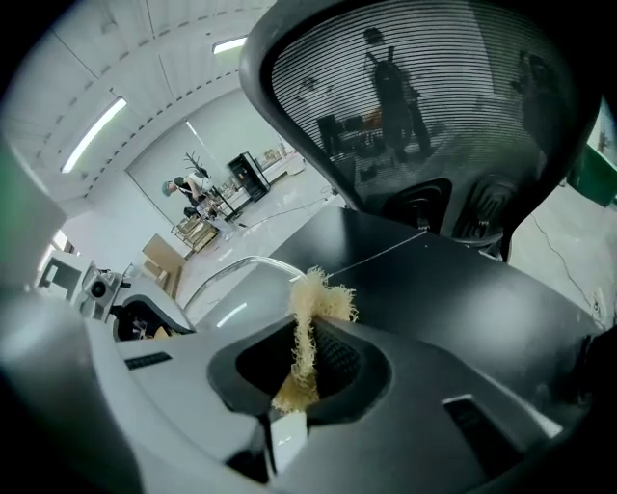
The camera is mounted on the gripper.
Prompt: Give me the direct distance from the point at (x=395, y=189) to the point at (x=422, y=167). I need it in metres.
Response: 0.058 m

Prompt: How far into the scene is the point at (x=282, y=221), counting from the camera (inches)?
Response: 77.3 in

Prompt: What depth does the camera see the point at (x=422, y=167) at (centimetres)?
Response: 17.0 cm

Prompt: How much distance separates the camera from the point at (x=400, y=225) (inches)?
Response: 6.1 in

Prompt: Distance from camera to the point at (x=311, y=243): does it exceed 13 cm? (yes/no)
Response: yes

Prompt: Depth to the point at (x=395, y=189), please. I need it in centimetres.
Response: 21.8 cm

